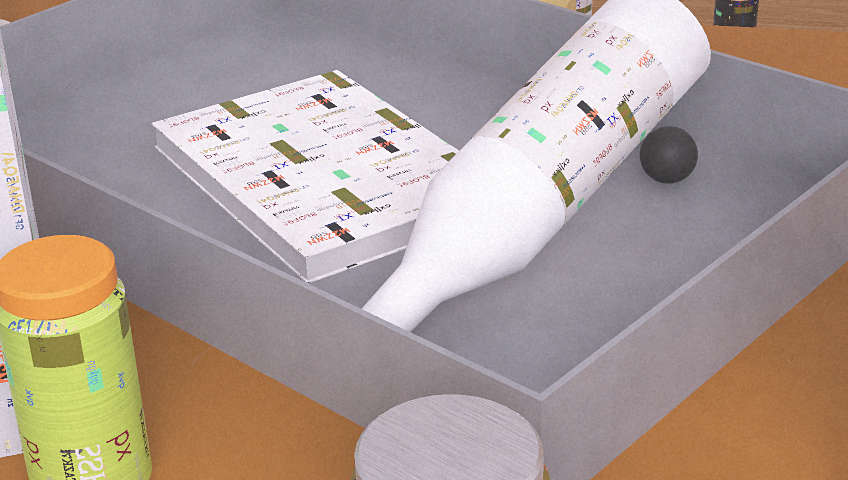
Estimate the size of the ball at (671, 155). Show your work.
Actual size ≈ 3.9 cm
Edges: (639, 155), (697, 155)
Apparent size = 697 − 639 = 58 px
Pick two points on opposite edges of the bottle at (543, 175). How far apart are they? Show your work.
Actual size ≈ 7.4 cm
Edges: (487, 123), (578, 208)
Apparent size = √((578 − 487)² + (208 − 123)²) = 125 px
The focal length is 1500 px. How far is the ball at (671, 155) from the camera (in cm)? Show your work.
Depth = focal length × actual size / apparent size = 1500 × 3.9 / 58 = 100.9 cm
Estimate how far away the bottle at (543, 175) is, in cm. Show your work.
Depth = focal length × actual size / apparent size = 1500 × 7.4 / 125 = 88.8 cm
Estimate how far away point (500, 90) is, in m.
1.176
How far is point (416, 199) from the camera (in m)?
0.989
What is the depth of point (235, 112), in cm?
111.0
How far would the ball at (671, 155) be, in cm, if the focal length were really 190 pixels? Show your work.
Depth = focal length × actual size / apparent size = 190 × 3.9 / 58 = 12.8 cm
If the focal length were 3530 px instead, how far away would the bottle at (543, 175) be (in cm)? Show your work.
Depth = focal length × actual size / apparent size = 3530 × 7.4 / 125 = 209.0 cm
